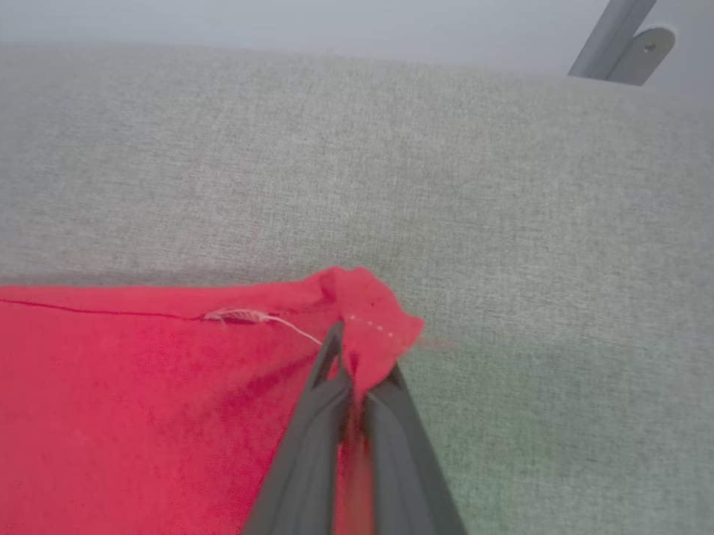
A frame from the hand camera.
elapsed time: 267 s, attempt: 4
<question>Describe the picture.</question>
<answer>A gripper with dark jaws pinches the corner of a red cloth with a loose pale thread, over a grey woven-looking surface, with a metal bracket-like part at the top right.</answer>
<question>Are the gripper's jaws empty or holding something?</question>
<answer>The jaws are holding a pinched-up part of the red cloth.</answer>
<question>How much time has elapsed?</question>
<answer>267 s</answer>
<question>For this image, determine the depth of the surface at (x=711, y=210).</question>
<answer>roughly 0.198 metres</answer>
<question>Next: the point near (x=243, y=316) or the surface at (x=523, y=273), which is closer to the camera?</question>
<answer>the point near (x=243, y=316)</answer>
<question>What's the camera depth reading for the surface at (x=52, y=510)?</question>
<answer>roughly 0.118 metres</answer>
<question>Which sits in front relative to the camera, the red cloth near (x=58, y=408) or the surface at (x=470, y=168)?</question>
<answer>the red cloth near (x=58, y=408)</answer>
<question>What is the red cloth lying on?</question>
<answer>The red cloth is lying on a grey, fabric-like surface.</answer>
